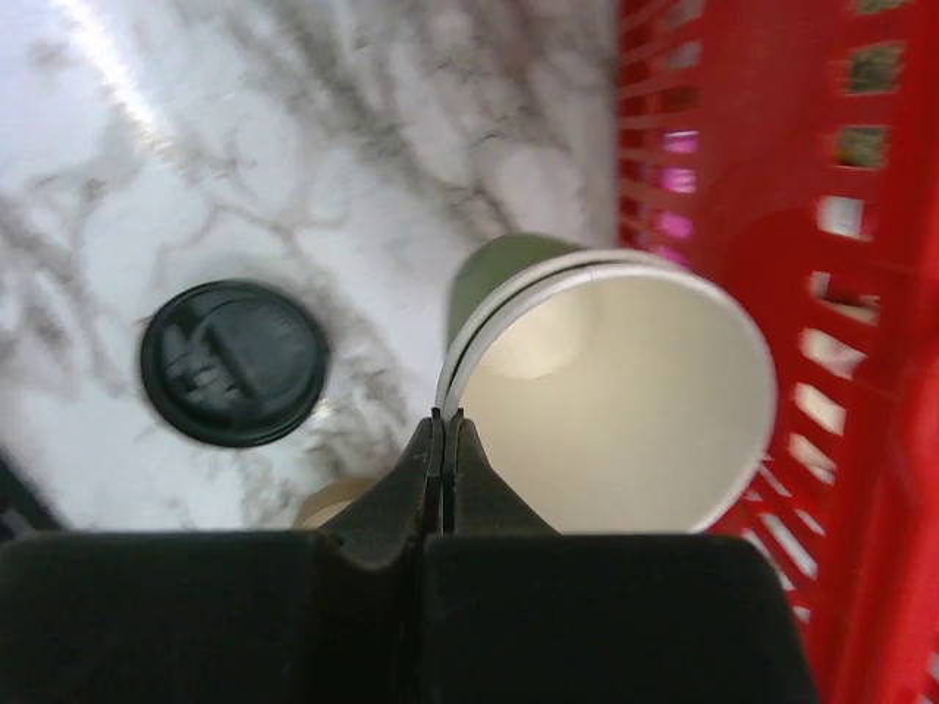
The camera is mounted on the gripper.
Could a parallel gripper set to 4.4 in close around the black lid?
yes
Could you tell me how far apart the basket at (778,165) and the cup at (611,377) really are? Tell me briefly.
I get 3.4 in.
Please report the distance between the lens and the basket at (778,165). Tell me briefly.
Roughly 6.2 in.
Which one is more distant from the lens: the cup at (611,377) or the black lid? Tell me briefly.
The black lid sits farther back.
